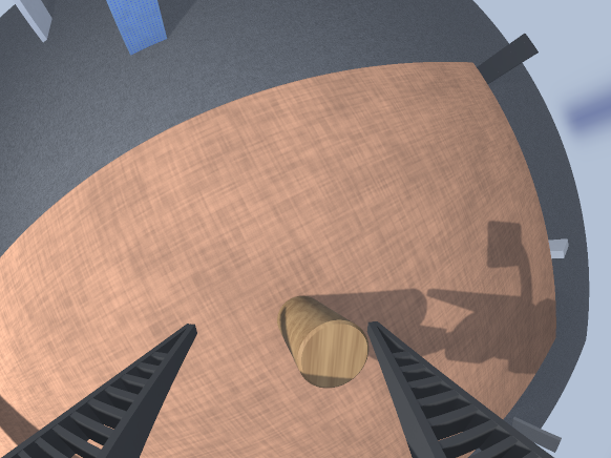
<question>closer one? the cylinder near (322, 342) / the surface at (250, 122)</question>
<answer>cylinder near (322, 342)</answer>
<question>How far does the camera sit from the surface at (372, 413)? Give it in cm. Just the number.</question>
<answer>17.0</answer>
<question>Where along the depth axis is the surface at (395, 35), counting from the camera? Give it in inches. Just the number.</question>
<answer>50.3</answer>
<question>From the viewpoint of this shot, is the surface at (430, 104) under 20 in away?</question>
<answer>yes</answer>
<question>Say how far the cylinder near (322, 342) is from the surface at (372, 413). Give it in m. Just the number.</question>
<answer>0.146</answer>
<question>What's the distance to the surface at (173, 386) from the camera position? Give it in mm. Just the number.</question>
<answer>136</answer>
